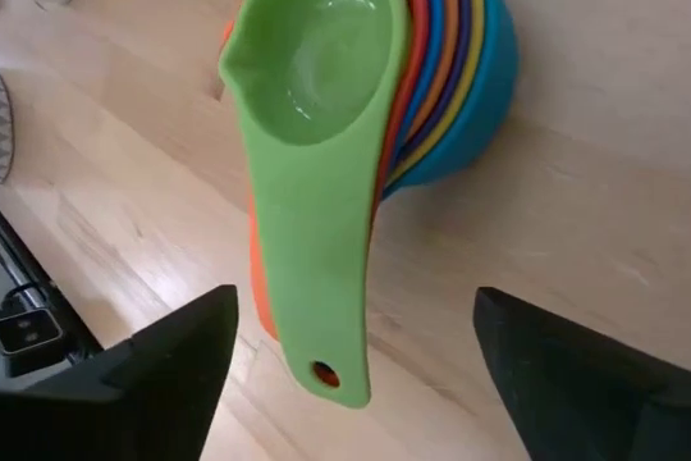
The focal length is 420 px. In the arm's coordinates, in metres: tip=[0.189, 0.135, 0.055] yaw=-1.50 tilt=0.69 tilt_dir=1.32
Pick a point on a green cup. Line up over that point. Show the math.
Green cup: at (321, 153)
Where the gripper would land: (362, 299)
Error right in the picture ≈ -0.007 m
Error up in the picture ≈ 0.038 m
Picture right, in the arm's axes = (cos(yaw), sin(yaw)) = (cos(-1.50), sin(-1.50)) = (0.071, -0.997)
Picture up, in the arm's axes = (-sin(yaw), cos(yaw)) = (0.997, 0.071)
Move = error right * picture right + error up * picture up = -0.007 * (0.071, -0.997) + 0.038 * (0.997, 0.071) = (0.037, 0.010) m
Target = tip + move = (0.189, 0.135) + (0.037, 0.010) = (0.226, 0.145) m
Length of the move = sqrt(0.037^2 + 0.010^2) = 0.038 m
Already lined up (within 0.02 m)? 0.038 >= 0.02, so no
